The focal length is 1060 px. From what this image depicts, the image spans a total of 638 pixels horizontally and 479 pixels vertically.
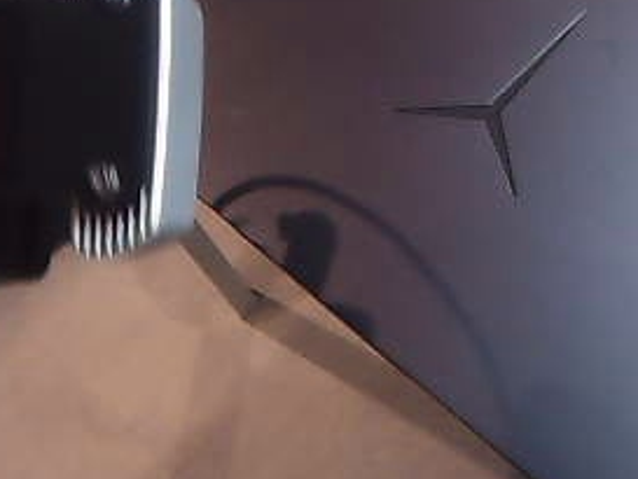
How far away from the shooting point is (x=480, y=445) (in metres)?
1.115

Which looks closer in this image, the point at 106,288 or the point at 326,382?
the point at 326,382

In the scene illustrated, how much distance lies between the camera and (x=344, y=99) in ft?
1.355

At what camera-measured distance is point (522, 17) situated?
1.330 feet

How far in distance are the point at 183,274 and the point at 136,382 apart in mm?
143

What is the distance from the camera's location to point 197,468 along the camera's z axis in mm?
1188

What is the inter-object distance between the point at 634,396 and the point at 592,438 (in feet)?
0.063

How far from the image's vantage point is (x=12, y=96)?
10.24 inches

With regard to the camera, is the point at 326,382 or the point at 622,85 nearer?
the point at 622,85

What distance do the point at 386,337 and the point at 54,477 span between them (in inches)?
37.61

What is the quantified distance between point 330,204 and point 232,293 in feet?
2.826

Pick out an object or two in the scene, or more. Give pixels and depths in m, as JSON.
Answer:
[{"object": "darker Y-shaped emblem", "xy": [498, 108], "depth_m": 0.391}]

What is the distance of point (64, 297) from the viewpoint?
1340 mm

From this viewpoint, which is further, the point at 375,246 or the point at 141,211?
the point at 375,246

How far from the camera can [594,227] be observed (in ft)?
1.179

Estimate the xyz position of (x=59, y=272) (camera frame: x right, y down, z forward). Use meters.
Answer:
(-0.324, 0.042, 1.360)

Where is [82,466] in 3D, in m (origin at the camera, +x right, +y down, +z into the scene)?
(-0.269, 0.259, 1.229)

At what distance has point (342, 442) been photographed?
3.791 feet
